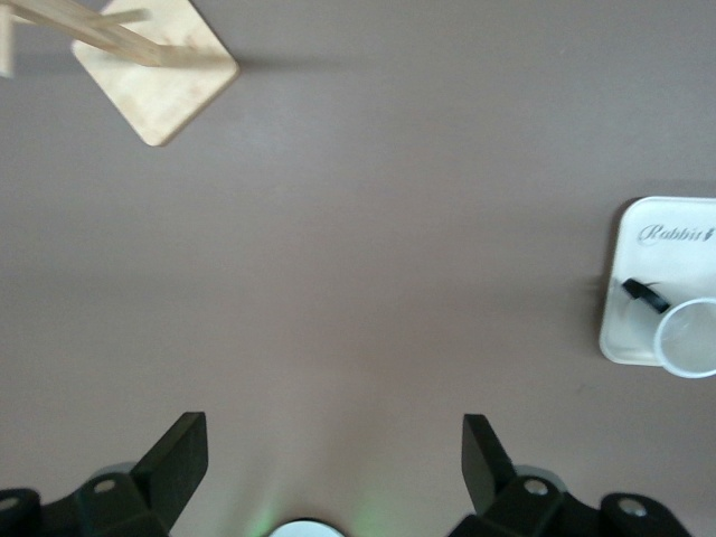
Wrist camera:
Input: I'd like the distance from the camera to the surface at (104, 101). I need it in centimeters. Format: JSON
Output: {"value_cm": 57.3}
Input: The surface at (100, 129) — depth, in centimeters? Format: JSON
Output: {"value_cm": 58.3}
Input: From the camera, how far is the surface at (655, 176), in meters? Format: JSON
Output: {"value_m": 0.528}
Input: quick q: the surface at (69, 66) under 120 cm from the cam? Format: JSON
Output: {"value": true}
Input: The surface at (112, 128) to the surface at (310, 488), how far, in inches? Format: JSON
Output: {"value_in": 23.7}
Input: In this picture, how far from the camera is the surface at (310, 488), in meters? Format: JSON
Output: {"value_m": 0.682}
